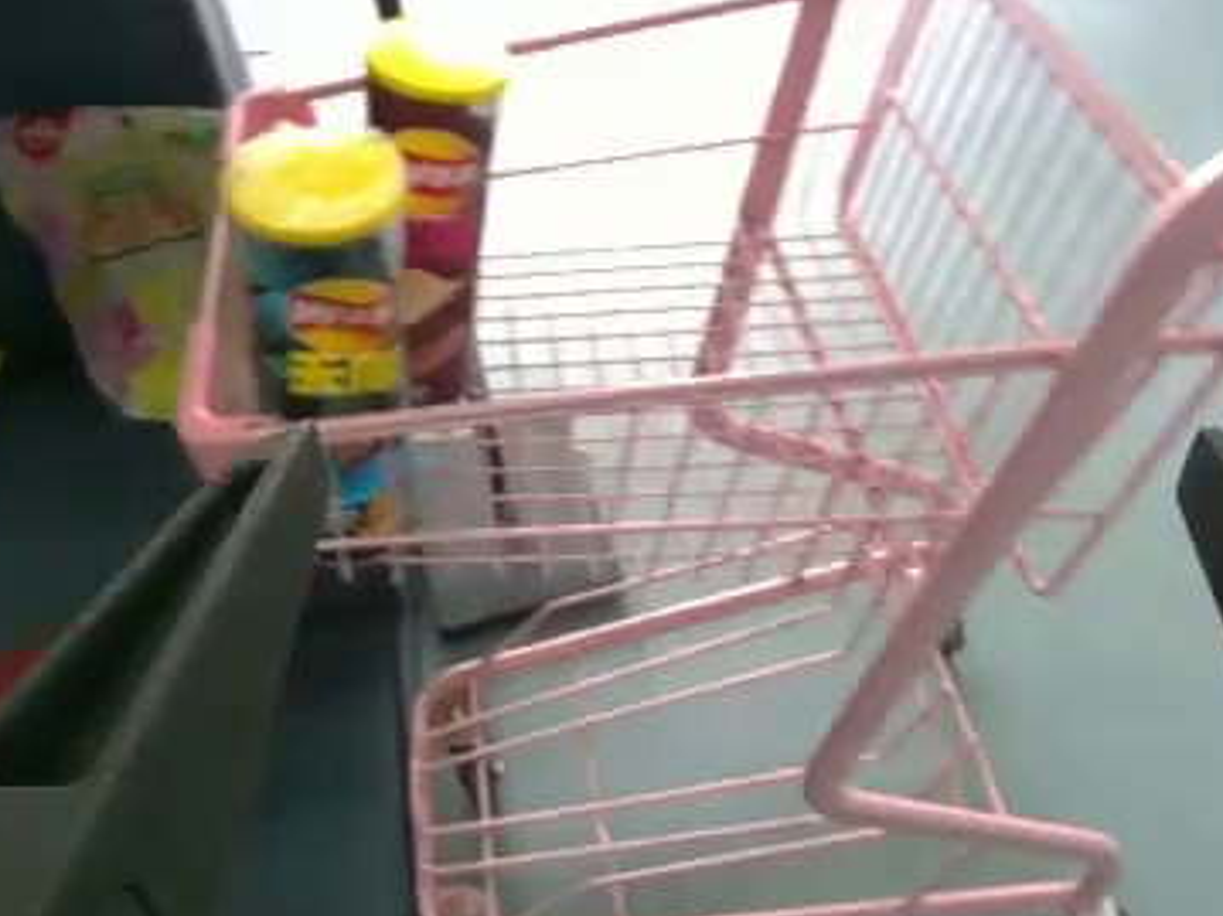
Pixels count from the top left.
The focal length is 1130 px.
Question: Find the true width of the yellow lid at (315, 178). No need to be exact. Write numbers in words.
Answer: seven centimetres

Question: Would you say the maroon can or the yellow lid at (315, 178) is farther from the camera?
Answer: the maroon can

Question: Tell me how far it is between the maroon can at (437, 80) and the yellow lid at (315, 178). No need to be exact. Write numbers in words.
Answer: eleven centimetres

